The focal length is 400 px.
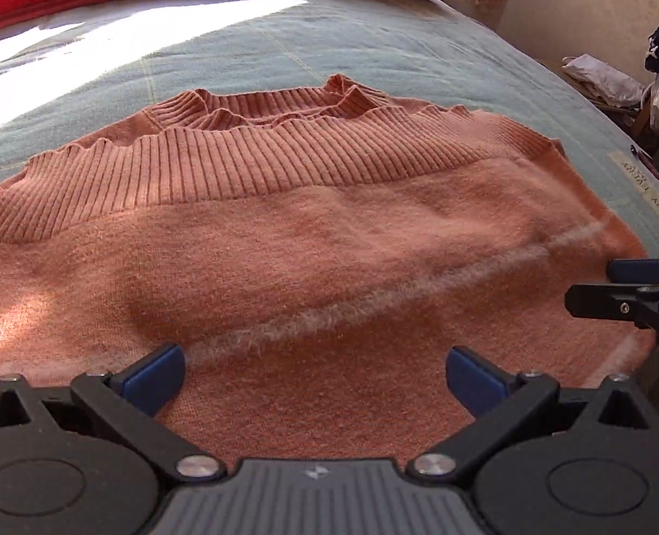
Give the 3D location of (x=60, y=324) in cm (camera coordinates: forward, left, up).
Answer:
(14.2, 11.4, -2.5)

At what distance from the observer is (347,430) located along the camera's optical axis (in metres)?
0.149

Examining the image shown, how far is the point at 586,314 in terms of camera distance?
0.179 m

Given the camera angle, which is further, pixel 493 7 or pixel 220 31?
pixel 493 7

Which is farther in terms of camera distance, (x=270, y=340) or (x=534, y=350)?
(x=534, y=350)

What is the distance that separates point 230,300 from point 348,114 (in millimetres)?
203

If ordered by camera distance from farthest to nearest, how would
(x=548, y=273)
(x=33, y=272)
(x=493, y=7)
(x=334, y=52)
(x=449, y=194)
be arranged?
(x=493, y=7), (x=334, y=52), (x=449, y=194), (x=548, y=273), (x=33, y=272)

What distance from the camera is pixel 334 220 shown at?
0.668 ft

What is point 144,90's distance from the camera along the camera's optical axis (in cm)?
30.3

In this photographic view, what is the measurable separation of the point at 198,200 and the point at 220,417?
0.358ft

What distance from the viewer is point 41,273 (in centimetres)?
15.8

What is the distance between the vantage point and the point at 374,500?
52mm

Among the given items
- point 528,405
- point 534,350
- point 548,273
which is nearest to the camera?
point 528,405

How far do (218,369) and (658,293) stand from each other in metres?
0.199

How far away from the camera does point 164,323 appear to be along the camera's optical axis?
153 mm

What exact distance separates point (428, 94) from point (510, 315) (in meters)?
0.272

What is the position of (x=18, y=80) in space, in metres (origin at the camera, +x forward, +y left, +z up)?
(0.307, 0.342, 0.204)

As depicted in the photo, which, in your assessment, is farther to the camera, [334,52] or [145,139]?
[334,52]

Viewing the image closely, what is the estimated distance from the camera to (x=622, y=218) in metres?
0.335

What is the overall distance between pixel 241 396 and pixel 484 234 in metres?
0.160

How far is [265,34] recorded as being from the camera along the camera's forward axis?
17.12 inches

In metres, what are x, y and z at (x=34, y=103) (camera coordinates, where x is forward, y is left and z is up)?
(0.279, 0.277, 0.153)

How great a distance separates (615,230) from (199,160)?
31.8cm
